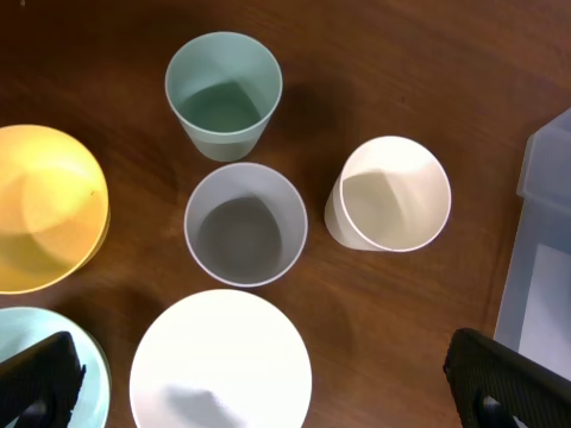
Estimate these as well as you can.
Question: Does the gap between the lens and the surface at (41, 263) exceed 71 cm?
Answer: No.

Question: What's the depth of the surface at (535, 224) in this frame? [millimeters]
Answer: 357 mm.

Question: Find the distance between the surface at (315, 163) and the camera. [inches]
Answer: 13.5 in.

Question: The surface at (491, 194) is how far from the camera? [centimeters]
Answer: 35.9 cm.

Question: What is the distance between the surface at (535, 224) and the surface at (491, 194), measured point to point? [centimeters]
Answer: 4.7 cm.

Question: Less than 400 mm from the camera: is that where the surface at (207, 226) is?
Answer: Yes.

